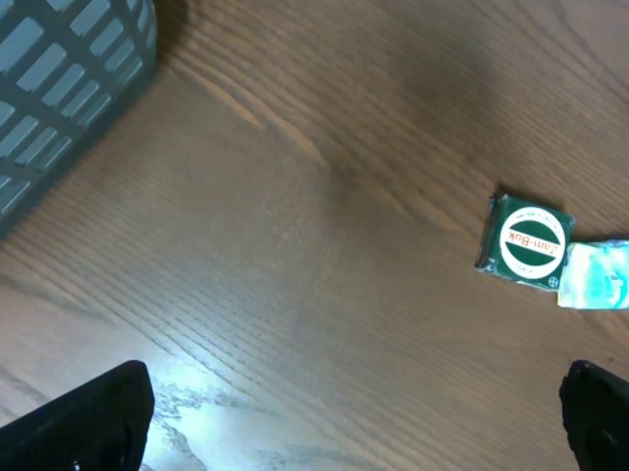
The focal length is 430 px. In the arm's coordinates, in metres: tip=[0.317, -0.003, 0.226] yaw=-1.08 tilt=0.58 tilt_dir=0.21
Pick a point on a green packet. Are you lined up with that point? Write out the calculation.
Green packet: at (526, 236)
Spot straight below the gripper: (297, 310)
Gap right in the image ≈ 0.174 m
Gap up in the image ≈ 0.059 m
Image right, in the arm's axes = (cos(yaw), sin(yaw)) = (cos(-1.08), sin(-1.08)) = (0.471, -0.882)
Image up, in the arm's axes = (-sin(yaw), cos(yaw)) = (0.882, 0.471)
Move = gap right · image right + gap up · image up = 0.174 · (0.471, -0.882) + 0.059 · (0.882, 0.471) = (0.134, -0.126) m
New position = tip + move = (0.317, -0.003) + (0.134, -0.126) = (0.451, -0.129) m
Distance to move = √(0.134² + (-0.126)²) = 0.184 m
Lined up (within 0.02 m)? 0.184 ≥ 0.02, so no
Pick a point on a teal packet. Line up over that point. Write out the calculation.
Teal packet: at (607, 281)
Spot straight below the gripper: (297, 310)
Gap right in the image ≈ 0.239 m
Gap up in the image ≈ 0.023 m
Image right, in the arm's axes = (cos(yaw), sin(yaw)) = (cos(-1.08), sin(-1.08)) = (0.471, -0.882)
Image up, in the arm's axes = (-sin(yaw), cos(yaw)) = (0.882, 0.471)
Move = gap right · image right + gap up · image up = 0.239 · (0.471, -0.882) + 0.023 · (0.882, 0.471) = (0.133, -0.200) m
New position = tip + move = (0.317, -0.003) + (0.133, -0.200) = (0.450, -0.203) m
Distance to move = √(0.133² + (-0.200)²) = 0.240 m
Lined up to begin with (within 0.02 m)? 0.240 ≥ 0.02, so no
